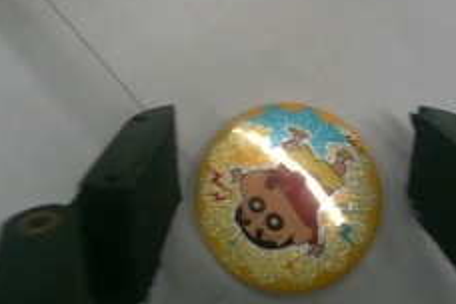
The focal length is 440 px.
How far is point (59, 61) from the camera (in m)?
0.11
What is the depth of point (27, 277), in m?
0.05
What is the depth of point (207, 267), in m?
0.10
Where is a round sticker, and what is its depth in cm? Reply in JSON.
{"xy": [287, 197], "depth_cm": 9.9}
